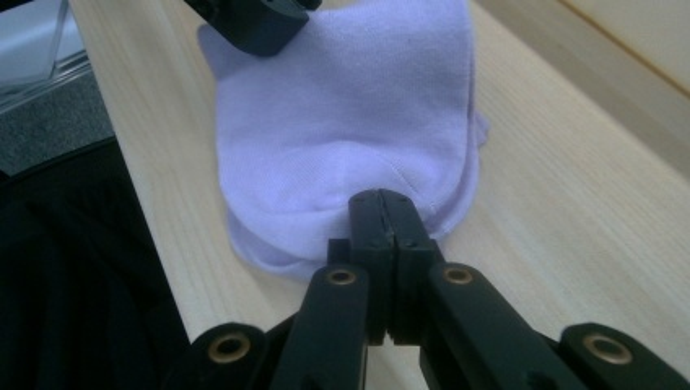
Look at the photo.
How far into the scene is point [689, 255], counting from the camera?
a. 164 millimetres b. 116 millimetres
b
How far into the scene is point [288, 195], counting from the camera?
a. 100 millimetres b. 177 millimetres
a
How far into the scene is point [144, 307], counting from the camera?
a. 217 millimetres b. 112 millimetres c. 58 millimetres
a
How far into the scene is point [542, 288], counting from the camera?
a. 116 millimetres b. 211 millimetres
a
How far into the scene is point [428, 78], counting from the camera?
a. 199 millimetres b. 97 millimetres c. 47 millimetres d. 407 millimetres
b
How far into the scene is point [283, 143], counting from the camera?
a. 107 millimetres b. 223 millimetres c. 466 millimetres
a
